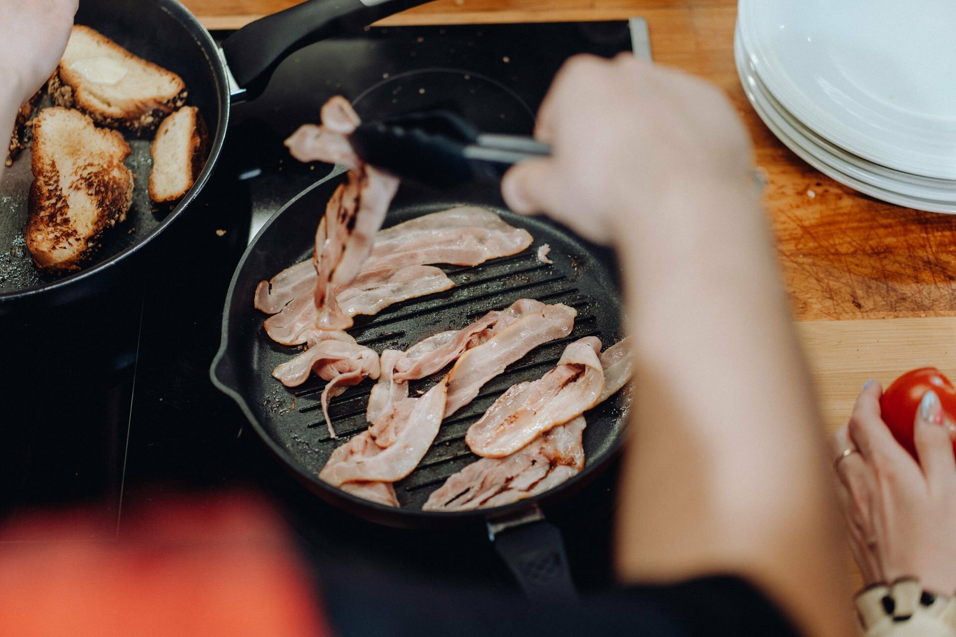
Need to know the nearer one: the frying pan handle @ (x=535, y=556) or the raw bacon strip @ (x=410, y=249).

frying pan handle

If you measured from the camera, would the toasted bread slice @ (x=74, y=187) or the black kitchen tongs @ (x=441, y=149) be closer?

black kitchen tongs

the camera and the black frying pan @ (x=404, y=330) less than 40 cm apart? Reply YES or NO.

NO

